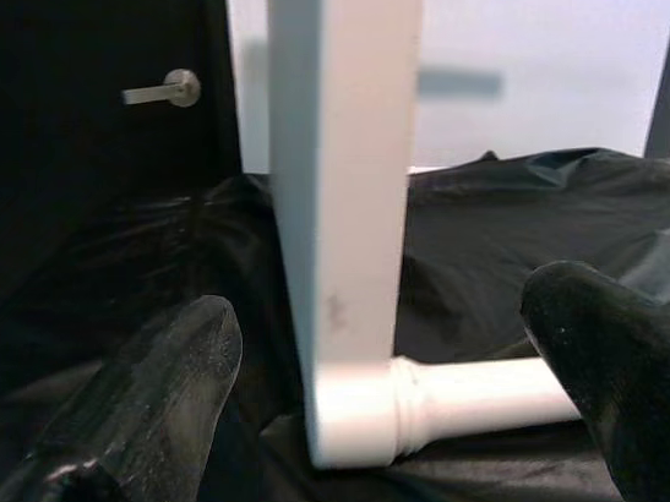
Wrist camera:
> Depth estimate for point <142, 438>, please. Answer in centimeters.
6.3
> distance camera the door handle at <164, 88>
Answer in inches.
33.6
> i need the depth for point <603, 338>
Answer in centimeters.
7.8
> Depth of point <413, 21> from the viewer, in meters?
0.184
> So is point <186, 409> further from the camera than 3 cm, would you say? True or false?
True.
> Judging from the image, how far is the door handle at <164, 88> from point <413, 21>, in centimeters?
76.8
